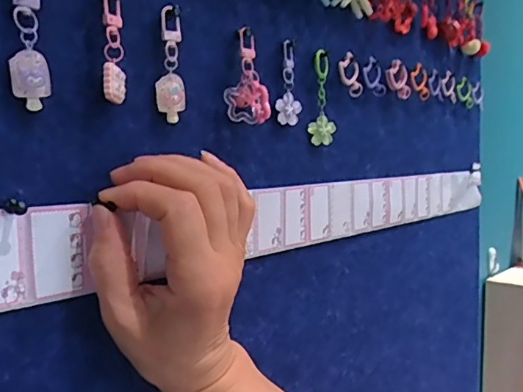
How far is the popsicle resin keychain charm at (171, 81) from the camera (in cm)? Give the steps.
Endpoints: (164, 5), (173, 124)
Physical size ≈ 7.4 cm
Size in the image = √((173 - 164)² + (124 - 5)²) = 119 px
Focal length ≈ 490 px
Distance = focal length · physical size / size in the image = 490 · 7.4 / 119 = 30.5 cm
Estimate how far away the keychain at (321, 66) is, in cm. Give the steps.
Endpoints: (322, 48), (321, 146)
Physical size ≈ 8.3 cm
Size in the image = √((322 - 321)² + (146 - 48)²) = 98 px
Distance = focal length · physical size / size in the image = 490 · 8.3 / 98 = 41.5 cm
